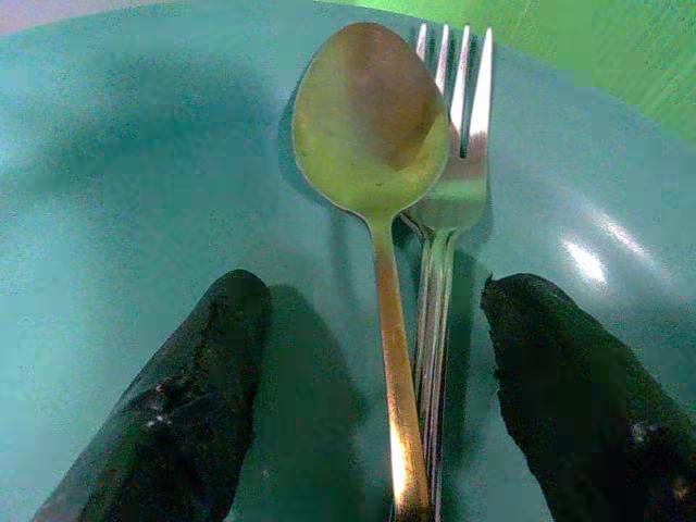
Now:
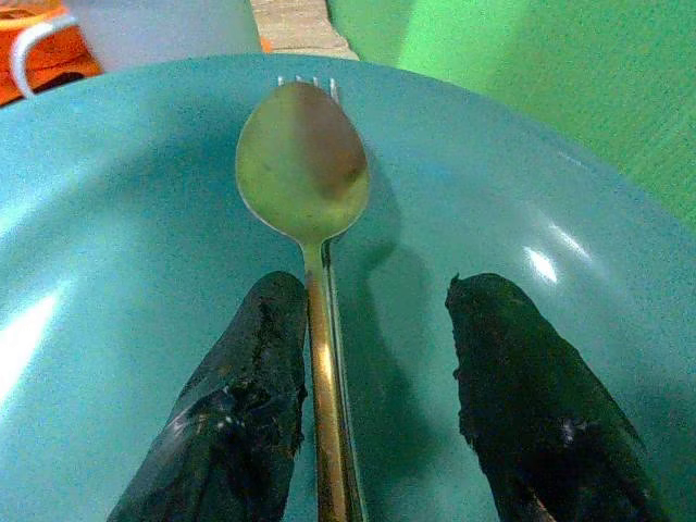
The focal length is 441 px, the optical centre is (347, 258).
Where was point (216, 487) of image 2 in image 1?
on the gripper
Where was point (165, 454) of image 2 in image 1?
on the gripper
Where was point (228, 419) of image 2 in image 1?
on the gripper
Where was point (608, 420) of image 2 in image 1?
on the gripper
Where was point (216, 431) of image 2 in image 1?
on the gripper
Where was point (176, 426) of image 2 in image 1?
on the gripper
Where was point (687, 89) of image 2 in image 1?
out of view
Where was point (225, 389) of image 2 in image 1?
on the gripper
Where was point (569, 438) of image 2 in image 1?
on the gripper
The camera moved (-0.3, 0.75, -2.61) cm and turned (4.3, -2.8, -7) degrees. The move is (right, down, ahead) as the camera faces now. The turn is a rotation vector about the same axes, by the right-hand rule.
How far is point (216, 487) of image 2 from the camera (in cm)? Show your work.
Match in image 1: it moves with the camera, so can't triangulate
Depth ≈ 5.8 cm
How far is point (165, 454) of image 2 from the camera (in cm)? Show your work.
Match in image 1: it moves with the camera, so can't triangulate
Depth ≈ 5.9 cm
